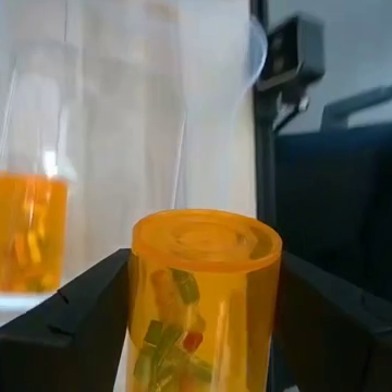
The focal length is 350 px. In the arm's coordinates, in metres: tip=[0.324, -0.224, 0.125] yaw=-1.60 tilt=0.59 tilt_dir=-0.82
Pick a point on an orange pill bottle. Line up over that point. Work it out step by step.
Orange pill bottle: at (201, 294)
Going straight down, the gripper lands at: (95, 238)
Error right in the picture ≈ -0.017 m, after correcting for the viewing angle (in raw pixels, the point is right of the landing spot)
Error up in the picture ≈ -0.002 m
Picture right, in the arm's axes = (cos(yaw), sin(yaw)) = (cos(-1.60), sin(-1.60)) = (-0.029, -1.000)
Picture up, in the arm's axes = (-sin(yaw), cos(yaw)) = (1.000, -0.029)
Move = error right × picture right + error up × picture up = -0.017 × (-0.029, -1.000) + (-0.002) × (1.000, -0.029) = (-0.002, 0.017) m
Target = tip + move = (0.324, -0.224) + (-0.002, 0.017) = (0.322, -0.207) m
Distance to move = √((-0.002)² + 0.017²) = 0.017 m
Lined up before the move (within 0.02 m)? 0.017 < 0.02, so yes
